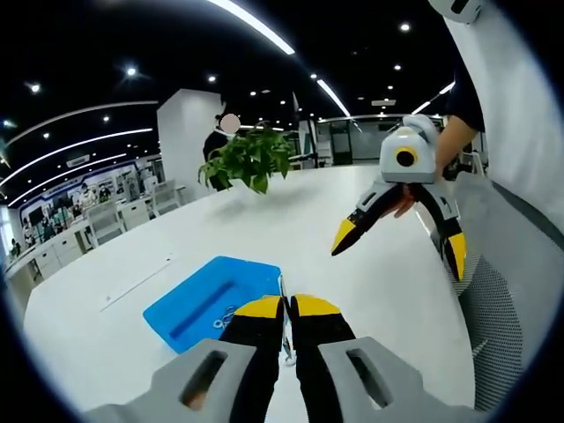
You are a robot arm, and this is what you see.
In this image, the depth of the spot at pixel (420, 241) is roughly 314 millimeters.
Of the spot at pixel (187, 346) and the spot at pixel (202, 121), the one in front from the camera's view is the spot at pixel (187, 346).
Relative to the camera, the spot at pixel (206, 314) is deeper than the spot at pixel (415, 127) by 50 millimeters.
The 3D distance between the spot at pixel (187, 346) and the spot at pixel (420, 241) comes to 448 millimeters.
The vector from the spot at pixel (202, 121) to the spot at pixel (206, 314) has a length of 3605 millimeters.
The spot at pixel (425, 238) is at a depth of 319 millimeters.
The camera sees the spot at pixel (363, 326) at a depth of 176 millimeters.
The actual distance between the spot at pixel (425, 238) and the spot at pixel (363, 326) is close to 267 millimeters.
